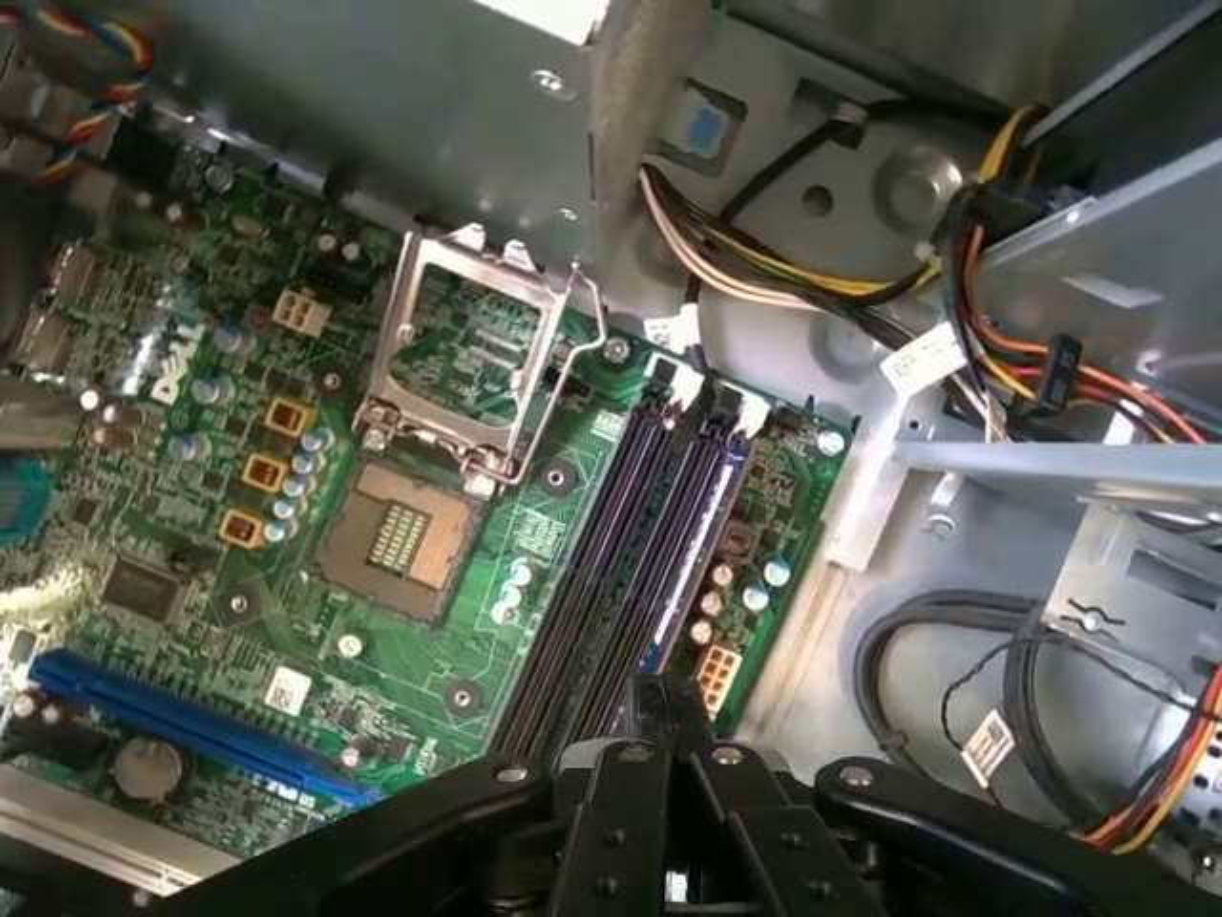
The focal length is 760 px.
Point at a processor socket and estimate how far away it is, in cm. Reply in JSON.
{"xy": [411, 545], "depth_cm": 23.2}
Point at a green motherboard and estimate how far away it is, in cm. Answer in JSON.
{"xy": [231, 423], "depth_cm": 22.9}
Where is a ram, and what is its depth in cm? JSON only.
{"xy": [692, 537], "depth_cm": 22.8}
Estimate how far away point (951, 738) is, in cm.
23.4
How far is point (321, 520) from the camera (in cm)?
23.1
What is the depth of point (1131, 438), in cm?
22.9
